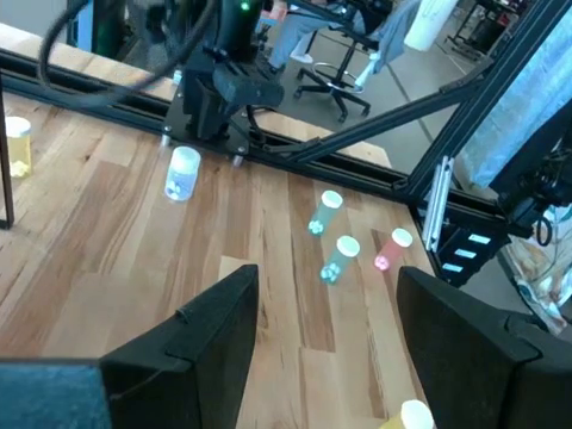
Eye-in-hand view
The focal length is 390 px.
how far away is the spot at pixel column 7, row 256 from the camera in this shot I'd estimate 36.0cm.
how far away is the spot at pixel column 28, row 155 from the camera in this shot I'd estimate 42.4cm.
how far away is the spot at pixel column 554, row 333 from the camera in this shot I'd estimate 201.7cm.
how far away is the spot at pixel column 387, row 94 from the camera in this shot I'd estimate 351.5cm.
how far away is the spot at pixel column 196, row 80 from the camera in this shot I'd estimate 53.2cm.
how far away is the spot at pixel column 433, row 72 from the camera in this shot I'd estimate 448.6cm.
